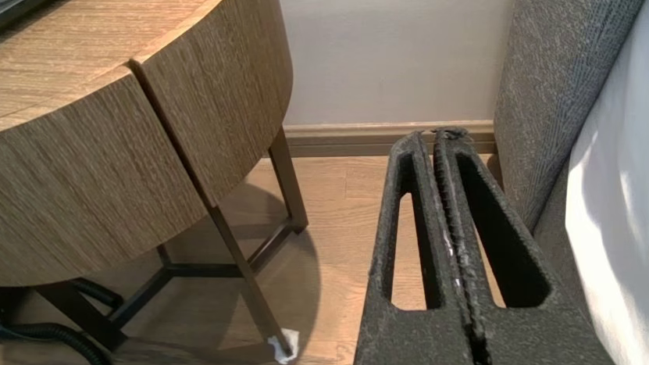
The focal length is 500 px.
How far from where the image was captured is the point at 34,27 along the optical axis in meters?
0.349

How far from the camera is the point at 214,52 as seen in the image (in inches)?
13.66

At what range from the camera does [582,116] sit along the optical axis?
48.9cm

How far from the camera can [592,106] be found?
18.65 inches

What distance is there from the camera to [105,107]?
12.38 inches

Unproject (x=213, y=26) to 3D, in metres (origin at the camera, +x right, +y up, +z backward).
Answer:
(-0.074, 0.106, -0.335)

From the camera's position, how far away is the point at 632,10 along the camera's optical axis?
36.3 cm

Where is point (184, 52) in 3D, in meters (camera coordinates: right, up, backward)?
(-0.091, 0.085, -0.328)

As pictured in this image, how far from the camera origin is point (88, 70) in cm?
31.9

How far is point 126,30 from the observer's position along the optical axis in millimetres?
335

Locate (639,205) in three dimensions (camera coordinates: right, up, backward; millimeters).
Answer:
(274, -20, -418)

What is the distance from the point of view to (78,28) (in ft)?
1.120
